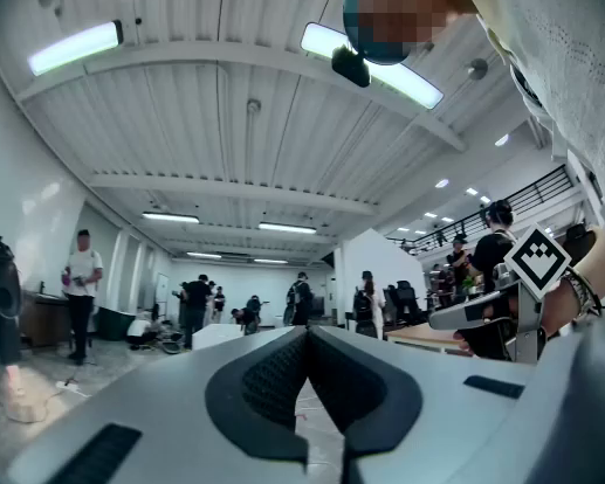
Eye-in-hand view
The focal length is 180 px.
In this picture, how far from the camera is the spot at pixel (357,171) (metres)? Leave out the unit.
Answer: 2.53
More than 3.6 meters between the camera and the spot at pixel (270,97)?
Answer: No
I need to know if the spot at pixel (387,136) is closer than 0.9 meters to the camera.
Answer: No
In this picture, how far from the camera is the spot at pixel (179,157) (metres)? Leave out the unit.
Answer: 2.20
Relative to the camera, is the spot at pixel (238,152) nearer than the spot at pixel (281,106)?
Answer: No
Guess how far the spot at pixel (364,147) is from the lens. [metres] Leave out the unit.
Answer: 2.12
Calculate the distance from the spot at pixel (387,136) to the spot at pixel (238,152). [metres] Leave out the unit.
Answer: 2.00
